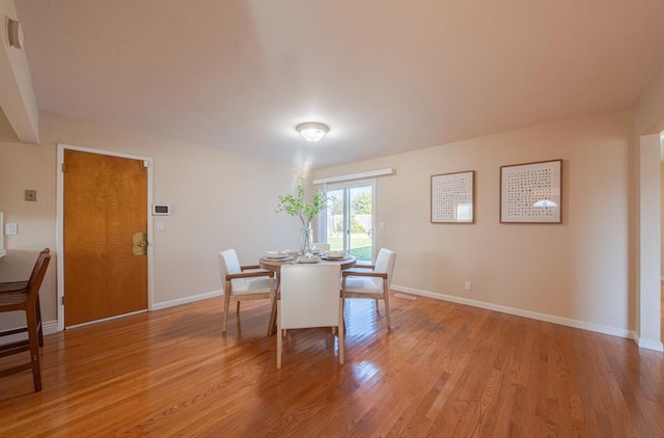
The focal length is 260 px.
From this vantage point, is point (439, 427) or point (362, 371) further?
point (362, 371)

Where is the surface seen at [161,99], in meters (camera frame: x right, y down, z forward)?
(-1.59, -1.11, 2.43)

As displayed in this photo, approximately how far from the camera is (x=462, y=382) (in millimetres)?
1891

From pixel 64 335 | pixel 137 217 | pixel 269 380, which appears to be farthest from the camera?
pixel 137 217

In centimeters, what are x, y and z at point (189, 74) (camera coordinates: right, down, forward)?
(-110, -112, 202)

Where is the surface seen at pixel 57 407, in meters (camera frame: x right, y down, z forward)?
(-1.72, 1.18, 1.64)

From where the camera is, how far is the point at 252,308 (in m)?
3.47

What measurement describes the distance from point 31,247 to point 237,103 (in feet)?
8.27

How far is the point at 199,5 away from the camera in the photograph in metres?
1.38

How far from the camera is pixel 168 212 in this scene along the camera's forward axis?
356 cm

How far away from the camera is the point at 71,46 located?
169 centimetres

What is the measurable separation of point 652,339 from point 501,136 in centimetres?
246

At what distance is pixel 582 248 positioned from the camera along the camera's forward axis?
281 cm

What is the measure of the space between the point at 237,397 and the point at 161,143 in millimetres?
3261

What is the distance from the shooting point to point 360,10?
1.41m

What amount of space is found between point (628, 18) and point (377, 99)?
5.13 feet

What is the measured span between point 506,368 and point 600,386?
1.81 ft

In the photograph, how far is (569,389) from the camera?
70.7 inches

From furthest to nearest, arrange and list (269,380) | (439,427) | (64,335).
1. (64,335)
2. (269,380)
3. (439,427)

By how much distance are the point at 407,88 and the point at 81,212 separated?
11.9ft

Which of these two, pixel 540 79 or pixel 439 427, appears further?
pixel 540 79

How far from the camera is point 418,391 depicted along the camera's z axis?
179 cm

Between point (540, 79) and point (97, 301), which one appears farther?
point (97, 301)
